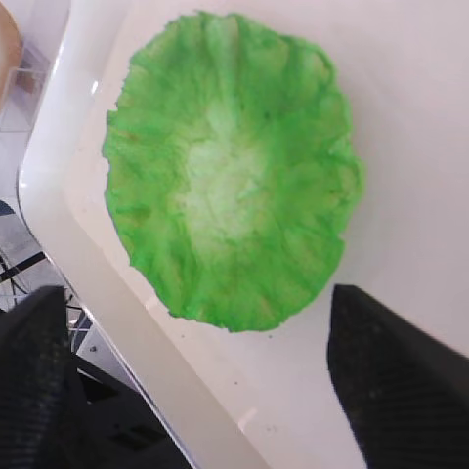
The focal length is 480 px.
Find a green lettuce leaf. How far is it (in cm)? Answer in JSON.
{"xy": [236, 181], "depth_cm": 18.8}
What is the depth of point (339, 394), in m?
0.116
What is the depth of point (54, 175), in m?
0.282
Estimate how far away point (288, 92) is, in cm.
16.9
